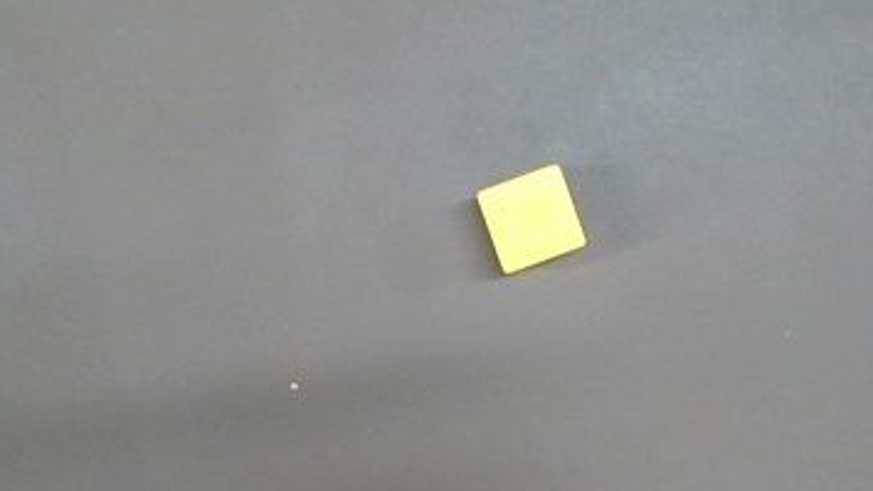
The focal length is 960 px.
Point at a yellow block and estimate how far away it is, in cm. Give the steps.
Location: (531, 223)
Endpoints: (489, 234), (572, 204)
Size in the image = sqrt((572 - 489)**2 + (234 - 204)**2) = 88 px
Physical size ~ 4.9 cm
Depth = focal length * physical size / size in the image = 960 * 4.9 / 88 = 53.5 cm
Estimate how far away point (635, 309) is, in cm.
58.7
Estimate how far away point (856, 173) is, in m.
0.569
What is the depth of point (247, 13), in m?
0.558
